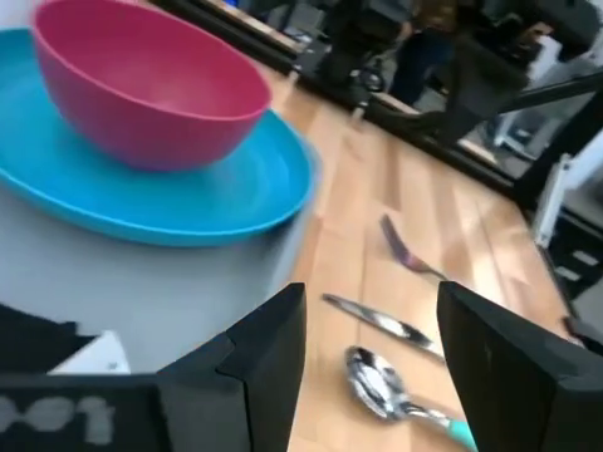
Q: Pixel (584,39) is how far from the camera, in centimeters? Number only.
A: 24.6
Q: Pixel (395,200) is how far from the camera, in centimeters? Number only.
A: 47.4
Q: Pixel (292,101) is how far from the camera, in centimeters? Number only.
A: 55.6
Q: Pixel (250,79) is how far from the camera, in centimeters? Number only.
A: 33.0
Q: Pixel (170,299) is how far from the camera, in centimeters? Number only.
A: 24.6
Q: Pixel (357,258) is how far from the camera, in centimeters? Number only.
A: 35.9
